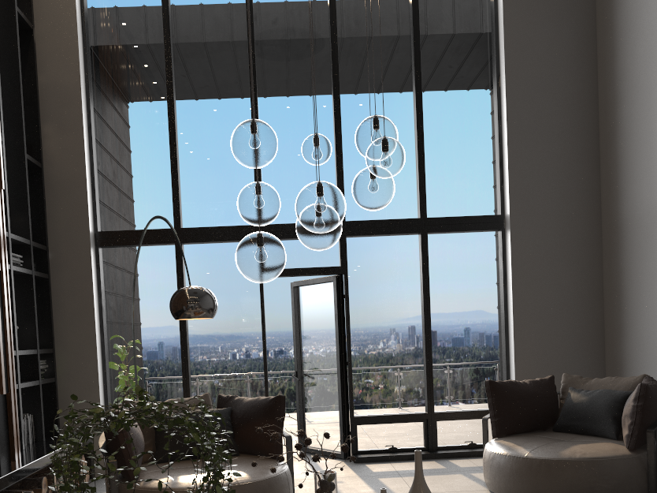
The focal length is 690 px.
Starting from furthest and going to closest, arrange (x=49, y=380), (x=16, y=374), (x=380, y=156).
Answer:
(x=49, y=380) > (x=16, y=374) > (x=380, y=156)

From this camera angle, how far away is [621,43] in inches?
277

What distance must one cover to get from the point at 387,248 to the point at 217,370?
7.33ft

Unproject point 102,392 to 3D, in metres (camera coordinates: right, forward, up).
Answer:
(-2.34, 6.94, -1.49)

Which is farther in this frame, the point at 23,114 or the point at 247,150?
the point at 23,114

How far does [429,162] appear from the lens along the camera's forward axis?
760 cm

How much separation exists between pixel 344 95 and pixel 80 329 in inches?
144

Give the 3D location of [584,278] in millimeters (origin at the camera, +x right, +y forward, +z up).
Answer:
(2646, 7263, -344)

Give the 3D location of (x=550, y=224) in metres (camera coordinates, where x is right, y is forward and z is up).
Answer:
(2.28, 7.31, 0.21)

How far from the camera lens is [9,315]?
542cm

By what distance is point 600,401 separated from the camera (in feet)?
18.2

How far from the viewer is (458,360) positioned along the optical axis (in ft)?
24.1

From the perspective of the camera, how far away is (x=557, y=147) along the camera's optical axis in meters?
7.42

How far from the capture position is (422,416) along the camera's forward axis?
7.15 meters

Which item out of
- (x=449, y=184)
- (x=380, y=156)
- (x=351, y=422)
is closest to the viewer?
(x=380, y=156)

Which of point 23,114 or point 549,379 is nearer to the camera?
point 549,379

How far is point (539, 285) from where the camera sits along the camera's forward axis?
23.7ft

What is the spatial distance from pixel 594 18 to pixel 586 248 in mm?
2328

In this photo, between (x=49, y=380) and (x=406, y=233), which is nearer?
(x=49, y=380)

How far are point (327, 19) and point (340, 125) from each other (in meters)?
1.13

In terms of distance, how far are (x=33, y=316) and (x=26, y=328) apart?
13 cm

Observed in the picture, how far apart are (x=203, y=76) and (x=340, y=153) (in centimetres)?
164

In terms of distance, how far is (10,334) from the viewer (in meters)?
5.40
